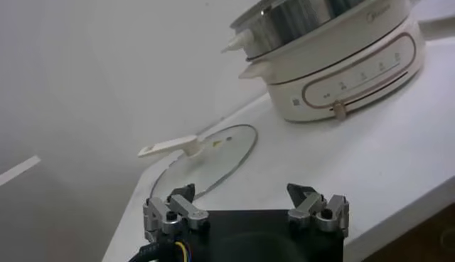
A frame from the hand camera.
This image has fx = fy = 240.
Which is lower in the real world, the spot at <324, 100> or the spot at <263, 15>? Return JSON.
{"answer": "spot at <324, 100>"}

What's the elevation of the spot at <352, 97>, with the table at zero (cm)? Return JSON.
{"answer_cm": 4.1}

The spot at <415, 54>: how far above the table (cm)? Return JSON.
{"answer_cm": 4.4}

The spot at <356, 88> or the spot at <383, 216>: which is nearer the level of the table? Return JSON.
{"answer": "spot at <383, 216>"}

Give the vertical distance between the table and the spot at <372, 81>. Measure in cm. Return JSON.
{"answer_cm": 5.1}

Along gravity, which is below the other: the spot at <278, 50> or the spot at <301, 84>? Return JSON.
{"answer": "spot at <301, 84>"}

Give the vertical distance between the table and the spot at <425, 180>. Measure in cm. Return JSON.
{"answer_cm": 0.0}

